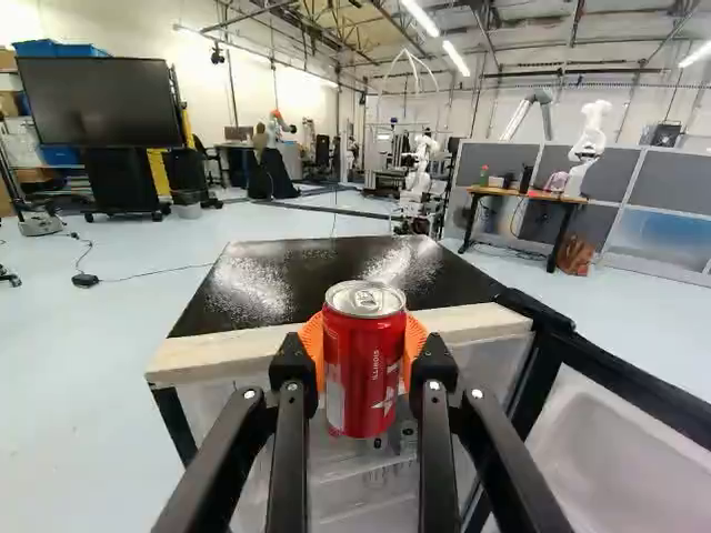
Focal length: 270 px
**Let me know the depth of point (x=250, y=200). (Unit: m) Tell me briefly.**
It's about 5.43 m away.

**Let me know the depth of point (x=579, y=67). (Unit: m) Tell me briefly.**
It's about 6.11 m away.

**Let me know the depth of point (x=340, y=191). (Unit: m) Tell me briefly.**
It's about 6.82 m away.

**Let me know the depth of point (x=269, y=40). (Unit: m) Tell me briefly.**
It's about 6.40 m away.

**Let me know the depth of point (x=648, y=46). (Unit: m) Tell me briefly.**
It's about 5.37 m away.

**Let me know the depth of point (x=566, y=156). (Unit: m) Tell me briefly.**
It's about 2.74 m away.

